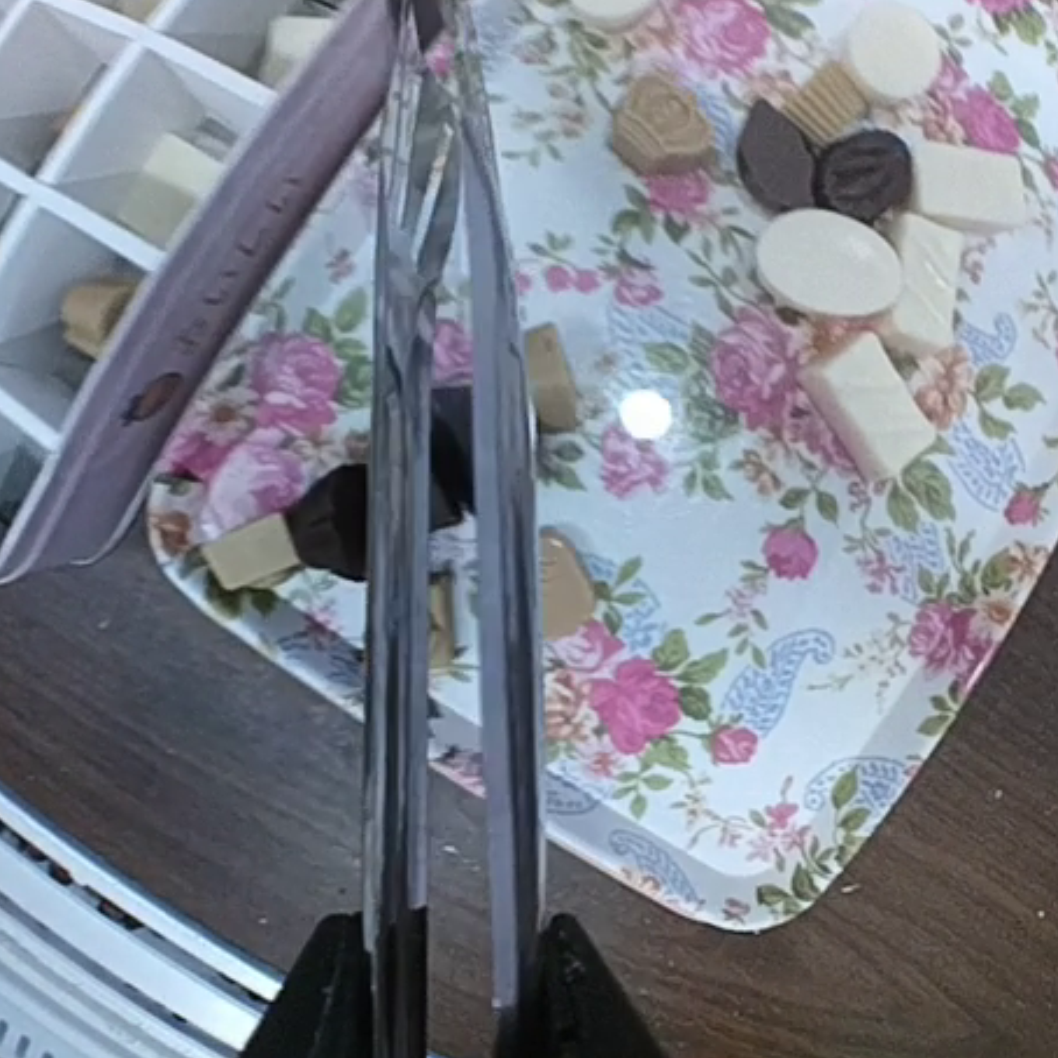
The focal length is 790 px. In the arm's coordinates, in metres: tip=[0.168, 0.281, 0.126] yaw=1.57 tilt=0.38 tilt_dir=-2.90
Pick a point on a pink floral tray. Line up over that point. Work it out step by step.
Pink floral tray: at (802, 621)
Where the gripper would land: (488, 709)
Offset right in the image ~ 0.084 m
Offset up in the image ~ 0.022 m
Image right, in the arm's axes = (cos(yaw), sin(yaw)) = (cos(1.57), sin(1.57)) = (0.001, 1.000)
Image up, in the arm's axes = (-sin(yaw), cos(yaw)) = (-1.000, 0.001)
Move = offset right * image right + offset up * image up = 0.084 * (0.001, 1.000) + 0.022 * (-1.000, 0.001) = (-0.022, 0.084) m
Goal = tip + move = (0.168, 0.281) + (-0.022, 0.084) = (0.146, 0.365) m
Distance to move = sqrt((-0.022)**2 + 0.084**2) = 0.087 m
Lined up already (within 0.02 m)? 0.087 >= 0.02, so no
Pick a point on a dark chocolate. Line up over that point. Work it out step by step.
Dark chocolate: at (863, 178)
Where the gripper would land: (488, 709)
Offset right in the image ~ 0.100 m
Offset up in the image ~ 0.137 m
Image right, in the arm's axes = (cos(yaw), sin(yaw)) = (cos(1.57), sin(1.57)) = (0.001, 1.000)
Image up, in the arm's axes = (-sin(yaw), cos(yaw)) = (-1.000, 0.001)
Move = offset right * image right + offset up * image up = 0.100 * (0.001, 1.000) + 0.137 * (-1.000, 0.001) = (-0.137, 0.100) m
Goal = tip + move = (0.168, 0.281) + (-0.137, 0.100) = (0.031, 0.381) m
Distance to move = sqrt((-0.137)**2 + 0.100**2) = 0.170 m
Lined up already (within 0.02 m)? 0.170 >= 0.02, so no
